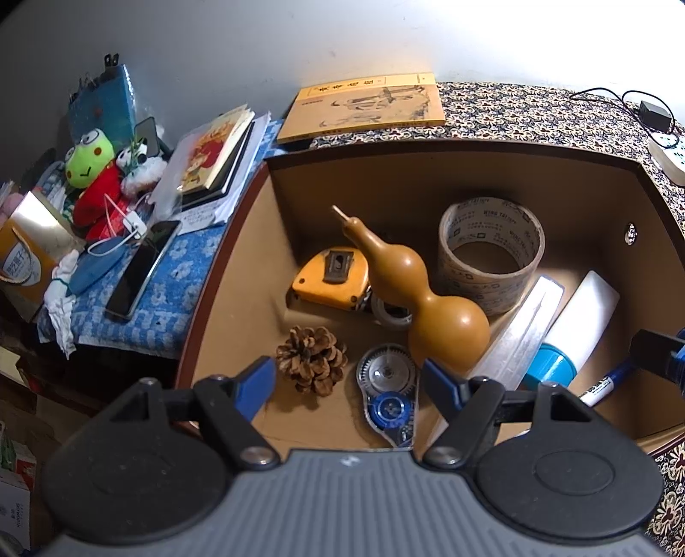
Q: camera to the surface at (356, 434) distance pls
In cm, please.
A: 21.6
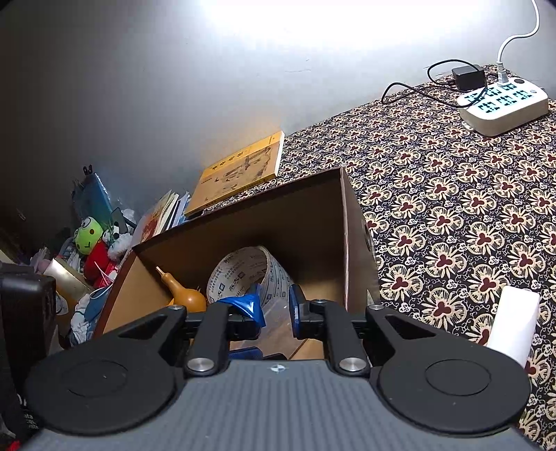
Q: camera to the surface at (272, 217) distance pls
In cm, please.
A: 25.9
